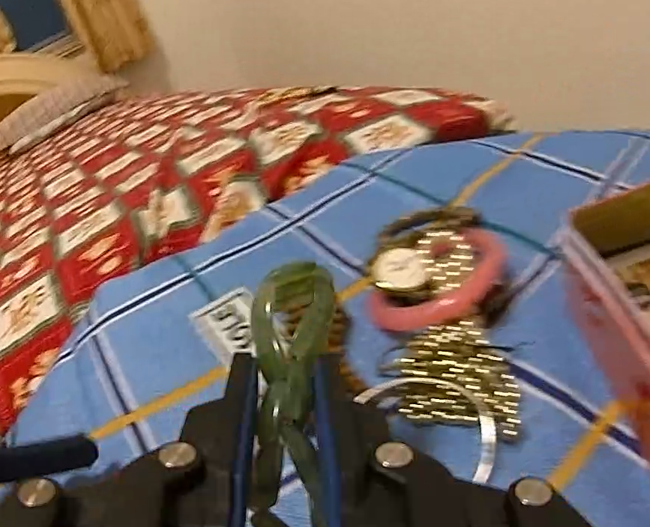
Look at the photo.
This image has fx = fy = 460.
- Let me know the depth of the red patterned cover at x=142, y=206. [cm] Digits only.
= 45.0
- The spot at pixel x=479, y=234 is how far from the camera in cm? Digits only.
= 23.3
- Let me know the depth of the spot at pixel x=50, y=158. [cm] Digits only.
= 106.8
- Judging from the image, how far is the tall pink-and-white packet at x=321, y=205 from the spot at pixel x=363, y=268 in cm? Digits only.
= not in frame
